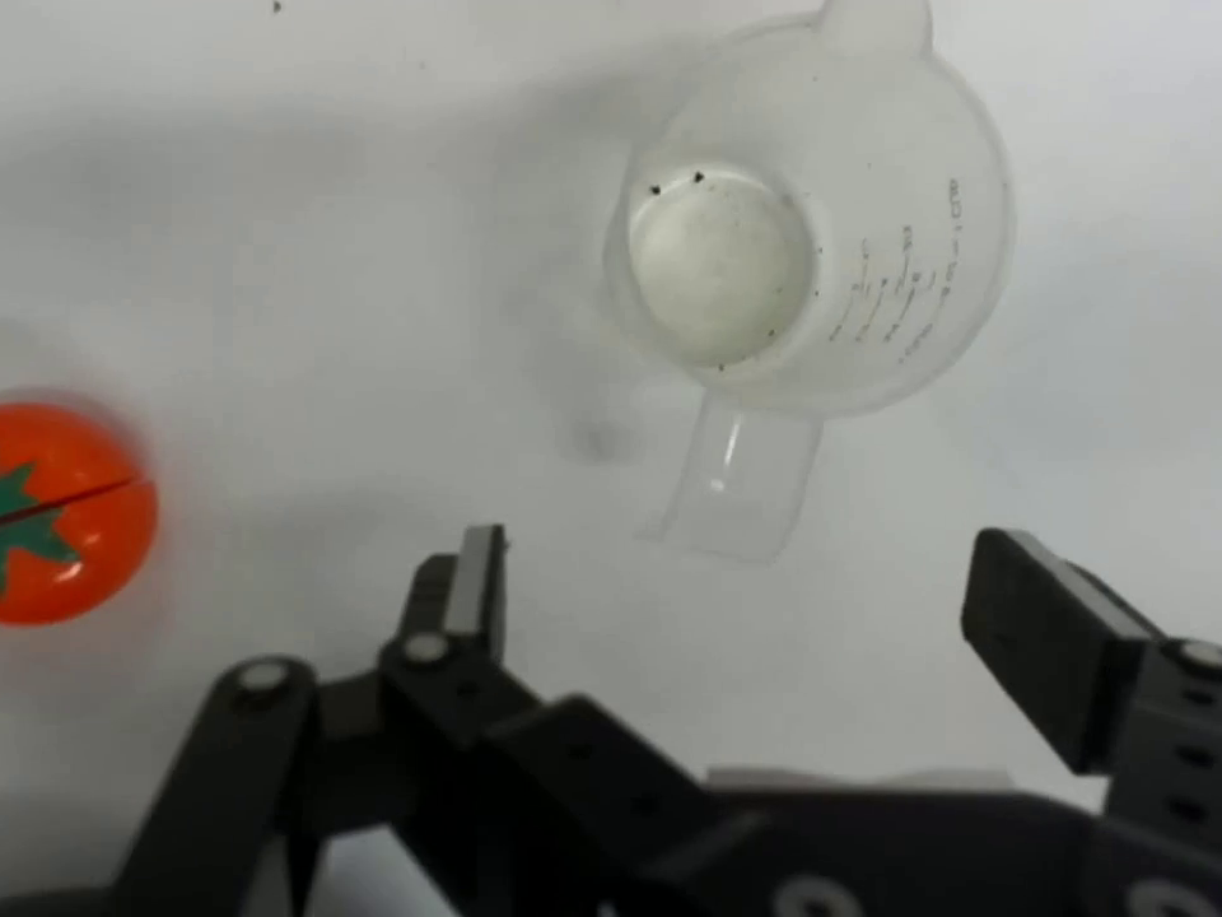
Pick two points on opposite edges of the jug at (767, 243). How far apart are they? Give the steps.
True span: about 11.5 cm
Edges: (652, 137), (920, 385)
Apparent span = sqrt((920 - 652)^2 + (385 - 137)^2) = 365 px
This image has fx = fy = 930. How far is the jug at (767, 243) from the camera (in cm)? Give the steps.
Distance from the camera = focal length * true span / apparent span = 930 * 11.5 / 365 = 29.3 cm
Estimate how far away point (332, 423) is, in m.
0.288
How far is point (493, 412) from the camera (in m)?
0.290
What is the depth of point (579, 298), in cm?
28.9
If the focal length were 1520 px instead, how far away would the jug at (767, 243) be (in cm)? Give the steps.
Distance from the camera = focal length * true span / apparent span = 1520 * 11.5 / 365 = 47.9 cm
